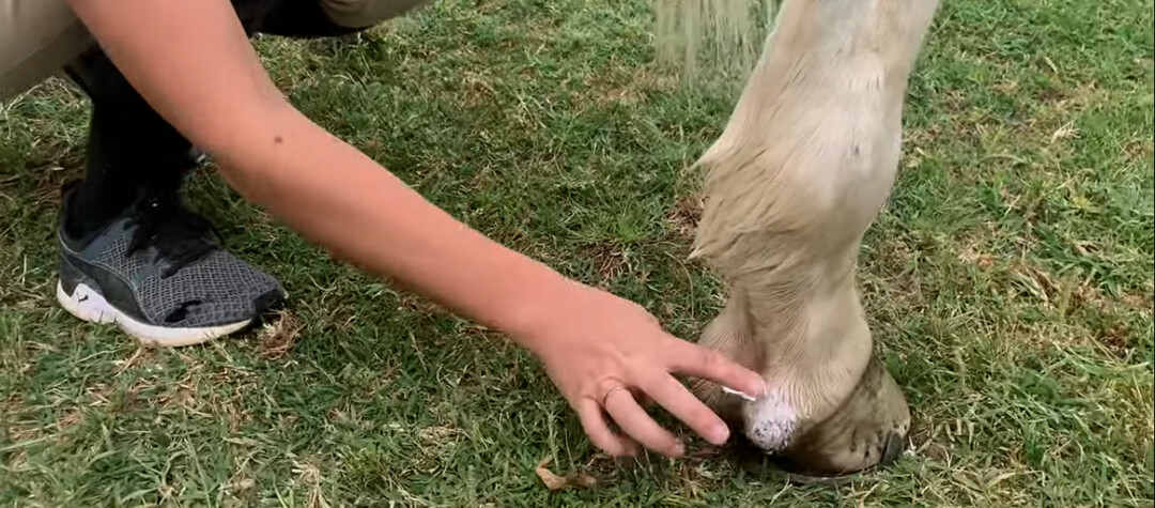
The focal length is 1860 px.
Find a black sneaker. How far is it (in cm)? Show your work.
Pixel: (160, 277)
Edge pixels: (61, 257), (283, 301)
Size in the image = sqrt((283 - 61)^2 + (301 - 257)^2) = 226 px
Actual size ≈ 23.0 cm
Depth = focal length * actual size / size in the image = 1860 * 23.0 / 226 = 189.3 cm
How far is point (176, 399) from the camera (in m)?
1.761
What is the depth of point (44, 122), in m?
2.236
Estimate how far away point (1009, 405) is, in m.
1.689
